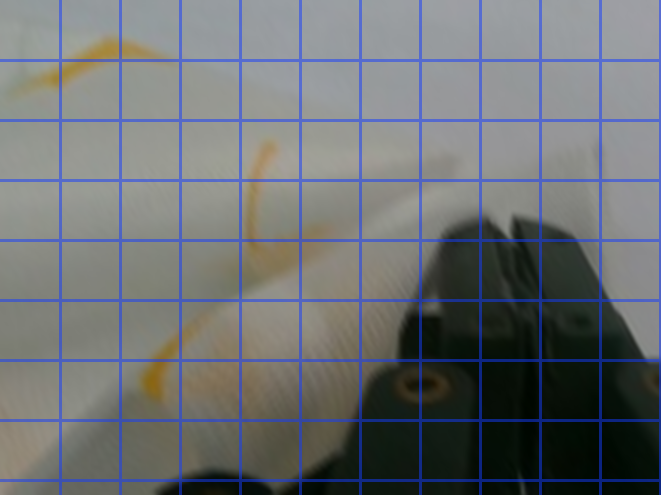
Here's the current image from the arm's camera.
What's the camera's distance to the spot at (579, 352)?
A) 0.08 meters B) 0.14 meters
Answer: A)
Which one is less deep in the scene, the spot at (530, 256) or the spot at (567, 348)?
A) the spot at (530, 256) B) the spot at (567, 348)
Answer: B)
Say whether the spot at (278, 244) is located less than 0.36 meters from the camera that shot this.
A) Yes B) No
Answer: A)
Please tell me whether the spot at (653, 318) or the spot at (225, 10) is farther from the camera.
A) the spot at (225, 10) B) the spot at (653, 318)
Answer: A)
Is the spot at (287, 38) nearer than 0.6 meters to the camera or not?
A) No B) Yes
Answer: B)
